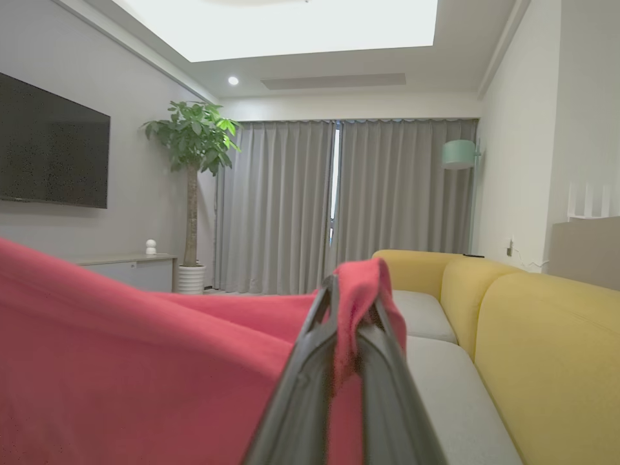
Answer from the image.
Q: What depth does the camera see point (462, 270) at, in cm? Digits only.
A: 172.6
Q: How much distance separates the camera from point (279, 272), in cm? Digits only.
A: 376.6
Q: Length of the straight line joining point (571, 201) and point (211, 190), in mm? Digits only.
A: 3590
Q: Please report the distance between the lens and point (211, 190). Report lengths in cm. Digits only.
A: 399.5
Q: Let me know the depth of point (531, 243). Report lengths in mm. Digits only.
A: 1483
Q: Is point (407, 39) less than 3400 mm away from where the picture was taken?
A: yes
